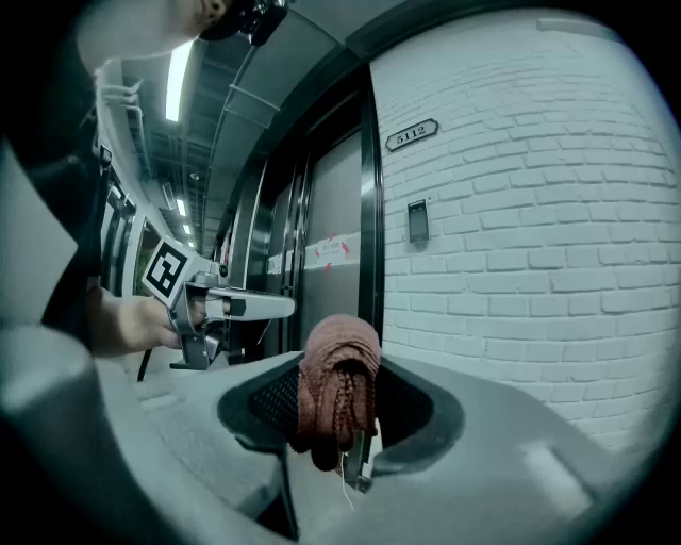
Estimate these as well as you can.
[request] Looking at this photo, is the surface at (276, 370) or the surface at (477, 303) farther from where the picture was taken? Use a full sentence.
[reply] Ranking the surface at (276, 370) and the surface at (477, 303) by depth, the farther comes out as the surface at (477, 303).
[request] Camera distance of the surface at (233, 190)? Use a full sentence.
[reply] Along the camera's viewing axis, the surface at (233, 190) is 266.6cm out.
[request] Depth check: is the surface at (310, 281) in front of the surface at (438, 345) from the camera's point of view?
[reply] no
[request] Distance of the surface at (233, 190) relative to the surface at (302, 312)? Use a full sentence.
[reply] Taking depth into account, the surface at (302, 312) and the surface at (233, 190) are 303.9cm apart.
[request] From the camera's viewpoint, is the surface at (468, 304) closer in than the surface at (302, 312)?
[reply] yes
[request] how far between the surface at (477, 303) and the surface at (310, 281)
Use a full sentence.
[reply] Measured in 3D, the distance from the surface at (477, 303) to the surface at (310, 281) is 111.5cm.
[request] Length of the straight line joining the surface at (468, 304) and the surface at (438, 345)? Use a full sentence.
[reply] Taking depth into account, the surface at (468, 304) and the surface at (438, 345) are 16.3cm apart.
